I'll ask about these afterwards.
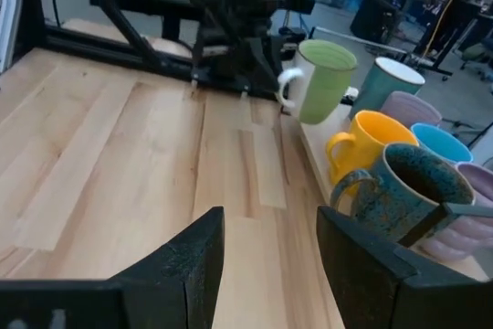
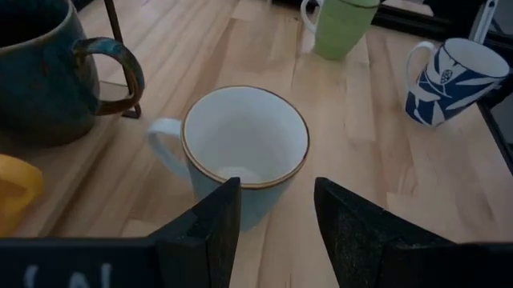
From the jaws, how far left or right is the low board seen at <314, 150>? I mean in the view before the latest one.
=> right: 0.102 metres
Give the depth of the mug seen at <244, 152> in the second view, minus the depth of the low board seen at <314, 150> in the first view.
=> -0.240 metres
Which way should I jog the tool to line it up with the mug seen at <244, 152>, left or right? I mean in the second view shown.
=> left
